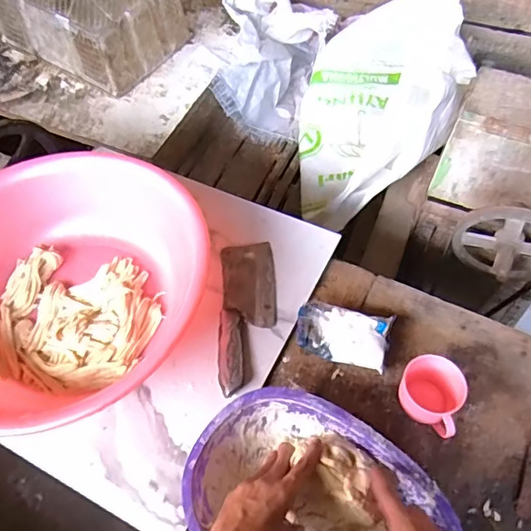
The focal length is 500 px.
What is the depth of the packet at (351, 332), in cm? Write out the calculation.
Opposite edges: (296, 325), (387, 345)
Actual size: about 13.2 cm
Size in the image = sqrt((387 - 296)^2 + (345 - 325)^2) = 93 px
Depth = focal length * actual size / size in the image = 500 * 13.2 / 93 = 71.0 cm
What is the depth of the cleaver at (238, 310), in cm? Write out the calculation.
Opposite edges: (235, 245), (230, 396)
Actual size: about 21.9 cm
Size in the image = sqrt((235 - 230)^2 + (396 - 245)^2) = 151 px
Depth = focal length * actual size / size in the image = 500 * 21.9 / 151 = 72.5 cm
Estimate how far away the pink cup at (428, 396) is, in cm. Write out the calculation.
Opposite edges: (444, 357), (422, 423)
Actual size: about 9.0 cm
Size in the image = sqrt((444 - 422)^2 + (423 - 357)^2) = 70 px
Depth = focal length * actual size / size in the image = 500 * 9.0 / 70 = 64.3 cm
